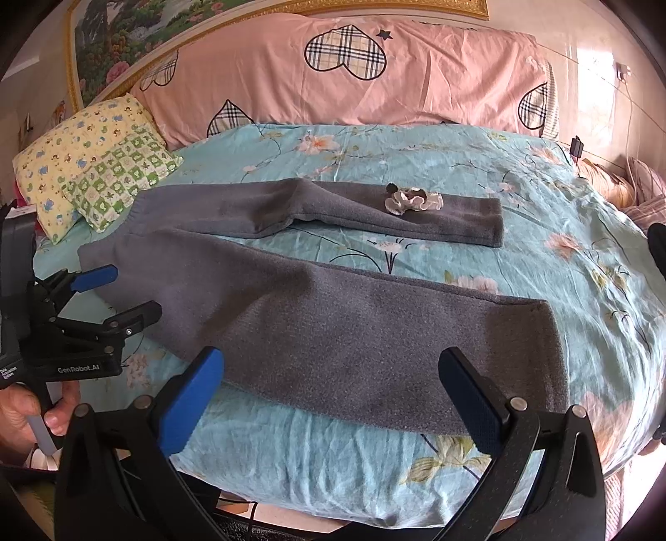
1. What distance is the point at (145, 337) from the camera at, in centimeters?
Maybe 22.3 cm.
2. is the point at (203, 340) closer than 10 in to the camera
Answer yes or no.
Yes
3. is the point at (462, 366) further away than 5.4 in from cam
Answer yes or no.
No
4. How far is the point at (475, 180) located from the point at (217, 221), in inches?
Roughly 15.7 in.
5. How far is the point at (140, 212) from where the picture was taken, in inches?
Roughly 16.1 in from the viewpoint.
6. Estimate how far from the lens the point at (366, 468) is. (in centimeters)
Its depth is about 11.4 cm.
